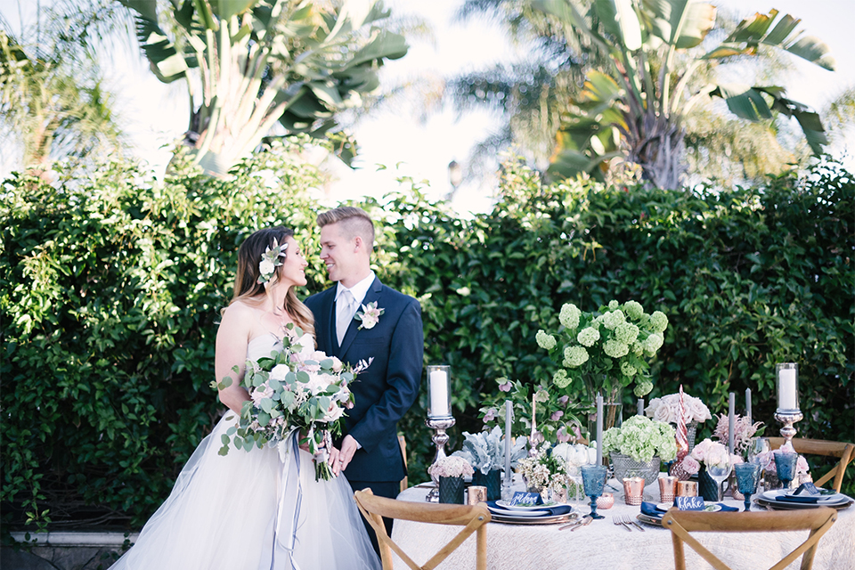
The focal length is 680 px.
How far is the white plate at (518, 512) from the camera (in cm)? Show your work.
Endpoints: (489, 510), (548, 514)
Real size ≈ 20.8 cm
Apparent size = √((548 − 489)² + (514 − 510)²) = 59 px
Distance from the camera = focal length × real size / apparent size = 680 × 20.8 / 59 = 239.7 cm
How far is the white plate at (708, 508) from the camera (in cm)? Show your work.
Endpoints: (656, 506), (720, 506)
Real size ≈ 23.3 cm
Apparent size = 720 − 656 = 64 px
Distance from the camera = focal length × real size / apparent size = 680 × 23.3 / 64 = 247.6 cm
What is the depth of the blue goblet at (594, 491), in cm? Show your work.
Endpoints: (593, 465), (593, 518)
Real size ≈ 19.7 cm
Apparent size = 518 − 465 = 53 px
Distance from the camera = focal length × real size / apparent size = 680 × 19.7 / 53 = 252.8 cm
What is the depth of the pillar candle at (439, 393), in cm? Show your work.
Endpoints: (439, 369), (439, 416)
Real size ≈ 19.7 cm
Apparent size = 416 − 369 = 47 px
Distance from the camera = focal length × real size / apparent size = 680 × 19.7 / 47 = 285.0 cm
